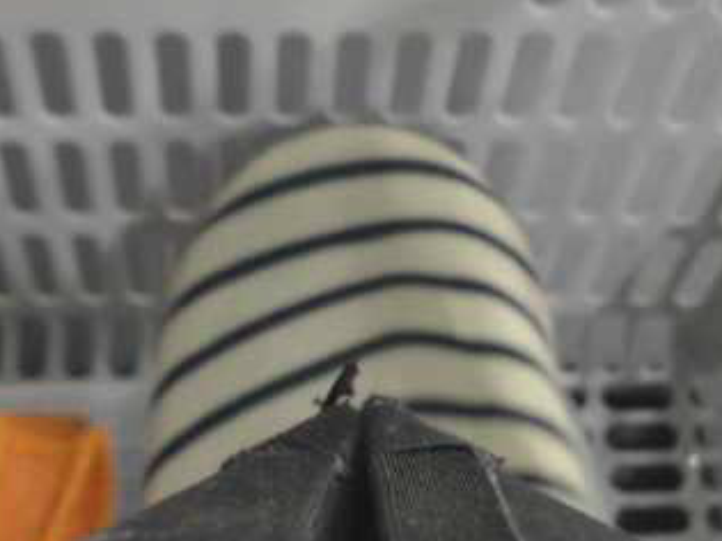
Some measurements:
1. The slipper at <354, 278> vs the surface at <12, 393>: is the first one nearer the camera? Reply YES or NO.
YES
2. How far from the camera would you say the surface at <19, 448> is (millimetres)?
340 millimetres
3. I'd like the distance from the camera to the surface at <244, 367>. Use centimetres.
33.7 centimetres
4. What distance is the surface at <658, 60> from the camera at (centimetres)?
38.9 centimetres
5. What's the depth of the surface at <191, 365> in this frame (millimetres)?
348 millimetres
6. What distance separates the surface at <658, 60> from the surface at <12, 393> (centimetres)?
23.0 centimetres
